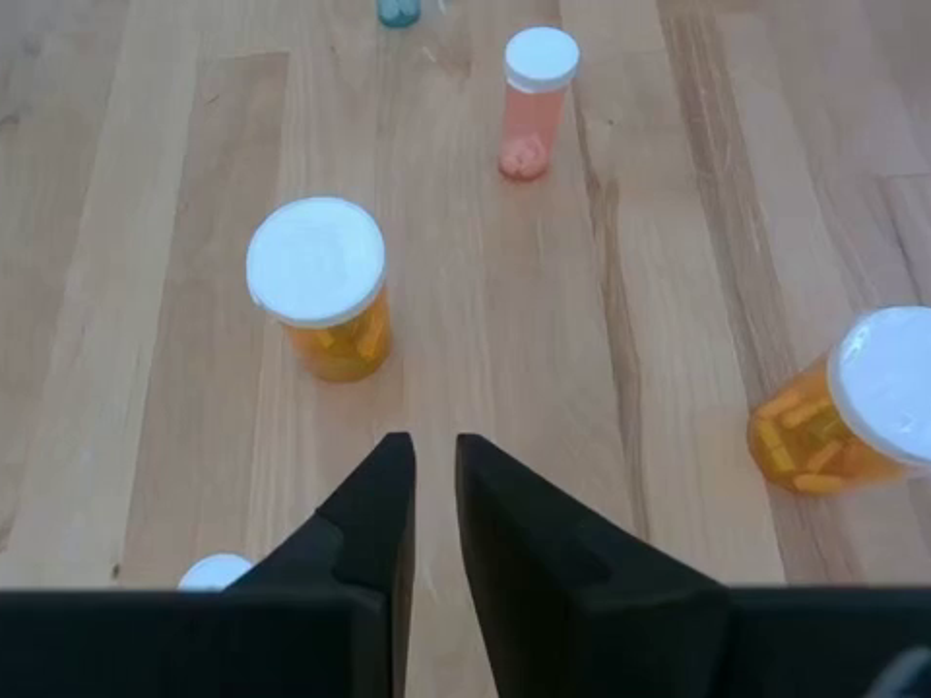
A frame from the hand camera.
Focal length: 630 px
Prompt: Which direction would be a mistaken instruction for sliding from the pink bottle seen at (540, 55) over to the small white cap seen at (317, 258) in this image, left or right?
Response: Right

Prompt: The small white cap seen at (317, 258) is not as close as the pink bottle seen at (540, 55) to which side edge of the photo, left or right?
Response: Right

